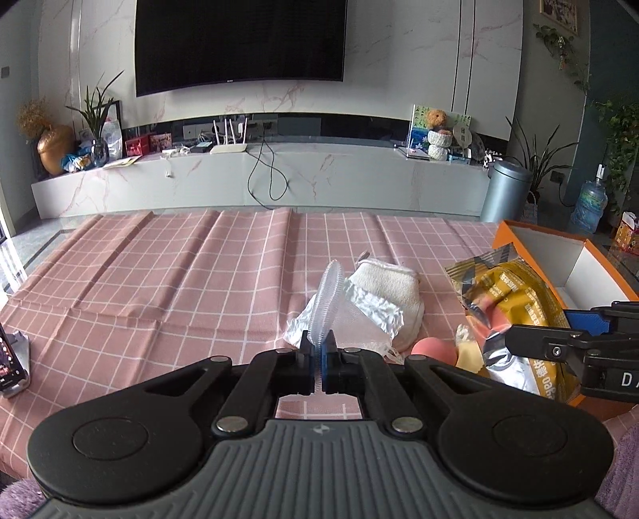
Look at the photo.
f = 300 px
> Looking at this photo, what's the depth of pixel x=283, y=177? Say it as you would aloud.
one hundred fifty-five centimetres
> Locate the tablecloth with one point.
x=160, y=280
> Please tell me the depth of pixel x=211, y=287 as seen from the camera. Say it as you would aloud.
forty-three centimetres
